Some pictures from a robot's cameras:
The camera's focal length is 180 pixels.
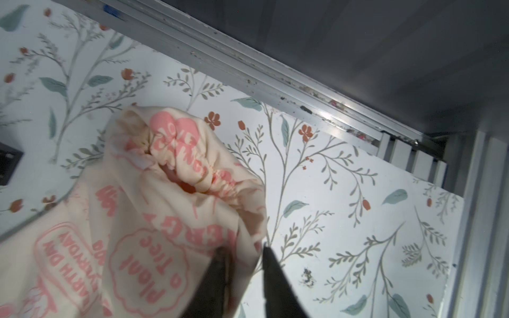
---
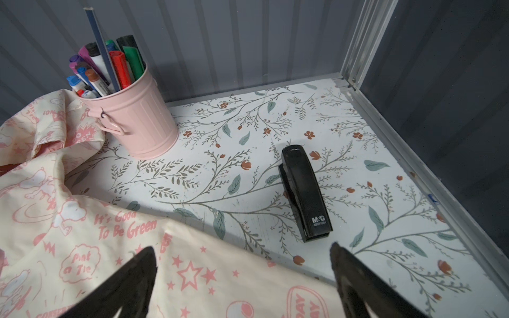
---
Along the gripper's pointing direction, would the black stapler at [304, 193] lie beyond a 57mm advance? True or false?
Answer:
true
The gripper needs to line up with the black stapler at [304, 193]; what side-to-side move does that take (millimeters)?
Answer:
62 to the right
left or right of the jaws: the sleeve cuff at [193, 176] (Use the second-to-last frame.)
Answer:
left
